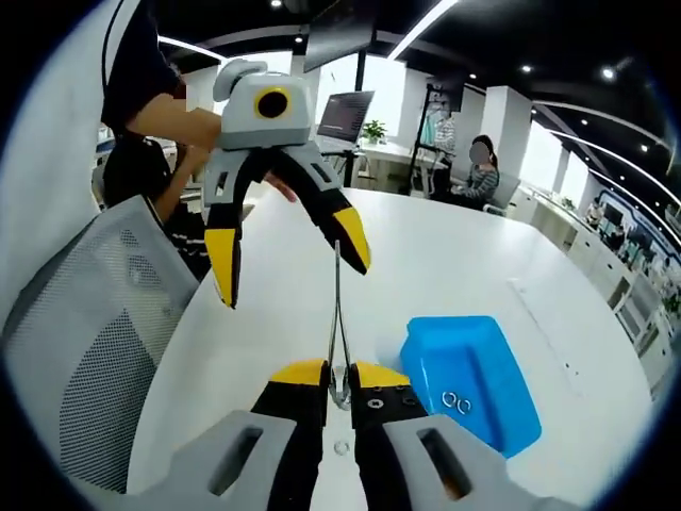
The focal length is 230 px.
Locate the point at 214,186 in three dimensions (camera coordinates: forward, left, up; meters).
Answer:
(0.139, 0.092, 0.053)

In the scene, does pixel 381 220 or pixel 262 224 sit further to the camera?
pixel 381 220

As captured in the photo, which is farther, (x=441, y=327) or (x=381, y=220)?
(x=381, y=220)

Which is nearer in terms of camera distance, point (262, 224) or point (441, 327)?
point (441, 327)

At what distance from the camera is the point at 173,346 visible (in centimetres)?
19.5

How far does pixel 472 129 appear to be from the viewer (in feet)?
11.194

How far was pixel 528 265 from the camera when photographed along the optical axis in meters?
0.461

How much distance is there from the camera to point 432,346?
0.236m

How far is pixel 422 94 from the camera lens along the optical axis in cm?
327.3

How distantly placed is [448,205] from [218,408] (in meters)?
0.847

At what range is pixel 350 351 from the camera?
0.237 meters

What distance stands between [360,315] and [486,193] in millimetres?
1989

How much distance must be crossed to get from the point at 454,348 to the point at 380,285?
146mm

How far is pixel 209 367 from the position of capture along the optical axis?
0.189 metres

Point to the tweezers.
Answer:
(337,308)

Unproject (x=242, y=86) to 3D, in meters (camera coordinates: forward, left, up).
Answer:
(0.116, 0.073, 0.126)

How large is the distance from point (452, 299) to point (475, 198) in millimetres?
1816

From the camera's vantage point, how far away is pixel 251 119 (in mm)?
138
